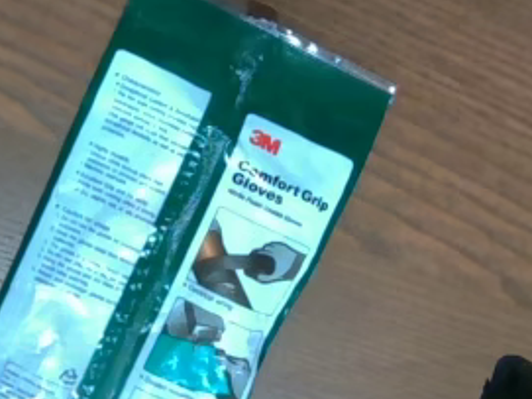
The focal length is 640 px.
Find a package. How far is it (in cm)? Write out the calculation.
Pixel: (218, 144)
Endpoints: (28, 233), (268, 344)
Size in the image = sqrt((268 - 28)^2 + (344 - 233)^2) = 264 px
True size: about 12.8 cm
Distance = focal length * true size / size in the image = 640 * 12.8 / 264 = 31.0 cm
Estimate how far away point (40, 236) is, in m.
0.306
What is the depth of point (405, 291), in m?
0.331
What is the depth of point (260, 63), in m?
0.310
